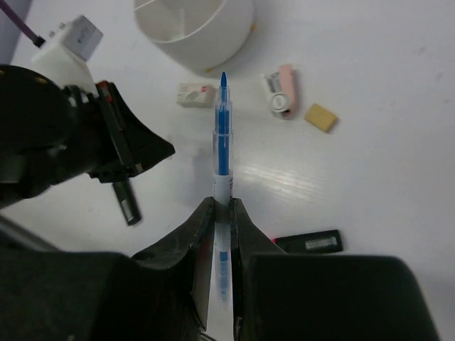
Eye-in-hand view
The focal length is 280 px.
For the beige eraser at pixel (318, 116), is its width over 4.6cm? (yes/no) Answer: no
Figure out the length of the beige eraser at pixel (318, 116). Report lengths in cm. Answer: It comes to about 3.4cm.
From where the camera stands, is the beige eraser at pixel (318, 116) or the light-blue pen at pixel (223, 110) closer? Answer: Should be the light-blue pen.
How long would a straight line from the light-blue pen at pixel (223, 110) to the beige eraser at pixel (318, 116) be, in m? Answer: 0.237m
